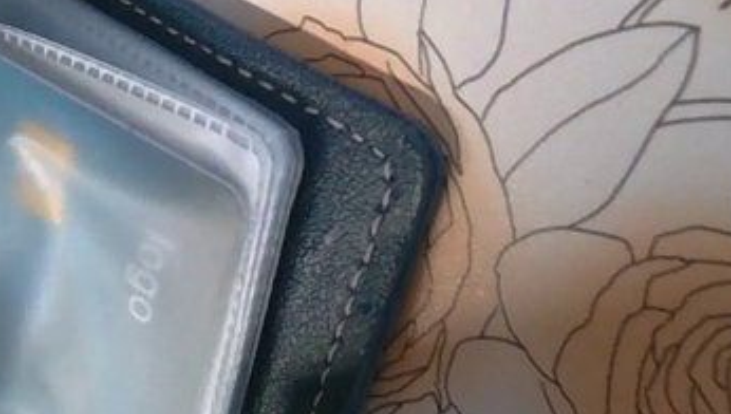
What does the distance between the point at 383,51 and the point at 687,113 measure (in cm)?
2.7

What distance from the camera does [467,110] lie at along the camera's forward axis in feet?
0.261

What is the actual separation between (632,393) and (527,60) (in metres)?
0.028

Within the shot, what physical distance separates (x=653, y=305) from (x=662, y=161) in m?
0.011

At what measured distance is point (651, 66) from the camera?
6.9cm

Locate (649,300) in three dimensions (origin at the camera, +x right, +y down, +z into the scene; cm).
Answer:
(2.2, 0.7, 7.4)

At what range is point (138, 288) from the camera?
9.9cm

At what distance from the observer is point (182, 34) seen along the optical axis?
96mm

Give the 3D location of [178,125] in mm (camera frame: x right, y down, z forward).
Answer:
(-19, -8, 91)

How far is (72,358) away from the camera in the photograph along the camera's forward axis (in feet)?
0.359

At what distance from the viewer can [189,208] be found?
0.300 feet

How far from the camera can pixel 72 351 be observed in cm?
10.9

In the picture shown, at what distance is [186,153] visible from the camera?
0.091 metres

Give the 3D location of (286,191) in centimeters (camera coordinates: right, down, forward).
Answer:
(-0.8, -0.2, 8.6)

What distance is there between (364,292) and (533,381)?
1.7cm

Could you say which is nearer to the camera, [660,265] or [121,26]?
[660,265]

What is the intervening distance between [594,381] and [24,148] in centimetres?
6.8

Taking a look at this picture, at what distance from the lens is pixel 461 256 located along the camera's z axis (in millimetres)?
83

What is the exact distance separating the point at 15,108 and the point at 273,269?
3.9 cm
